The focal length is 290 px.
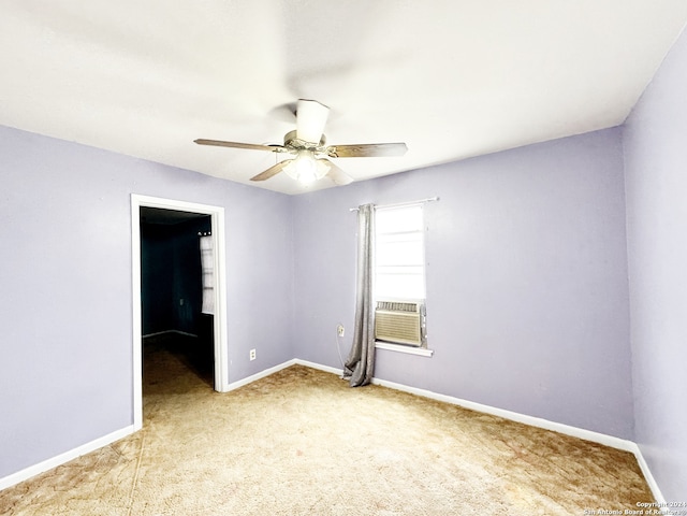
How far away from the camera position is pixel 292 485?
185 cm

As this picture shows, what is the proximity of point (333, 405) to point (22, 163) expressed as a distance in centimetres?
314

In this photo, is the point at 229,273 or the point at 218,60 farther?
the point at 229,273

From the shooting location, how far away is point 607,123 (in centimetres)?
211

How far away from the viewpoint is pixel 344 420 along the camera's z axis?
8.56 ft

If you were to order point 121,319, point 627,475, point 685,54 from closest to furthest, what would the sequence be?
point 685,54 → point 627,475 → point 121,319

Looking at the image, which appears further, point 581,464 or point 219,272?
point 219,272

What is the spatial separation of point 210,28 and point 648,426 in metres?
3.23

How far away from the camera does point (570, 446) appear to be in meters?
2.17

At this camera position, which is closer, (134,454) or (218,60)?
(218,60)

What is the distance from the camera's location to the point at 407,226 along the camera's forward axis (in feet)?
10.6

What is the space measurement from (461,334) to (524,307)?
2.04ft

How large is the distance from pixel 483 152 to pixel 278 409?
10.2 feet

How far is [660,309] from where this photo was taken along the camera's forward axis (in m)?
1.59

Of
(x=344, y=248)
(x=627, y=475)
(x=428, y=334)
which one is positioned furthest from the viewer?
(x=344, y=248)

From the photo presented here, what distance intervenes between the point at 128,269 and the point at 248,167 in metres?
1.42

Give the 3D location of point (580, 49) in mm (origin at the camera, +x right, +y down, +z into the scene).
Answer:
(1122, -985, 1369)

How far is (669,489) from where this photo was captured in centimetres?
152

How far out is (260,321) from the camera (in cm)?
367

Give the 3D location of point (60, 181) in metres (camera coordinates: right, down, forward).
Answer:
(-2.13, -0.58, 2.18)

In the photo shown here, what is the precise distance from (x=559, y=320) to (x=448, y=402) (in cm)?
130

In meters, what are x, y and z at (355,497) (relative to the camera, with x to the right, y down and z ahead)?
(0.07, 1.44, 1.75)

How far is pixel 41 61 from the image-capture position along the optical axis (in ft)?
4.48
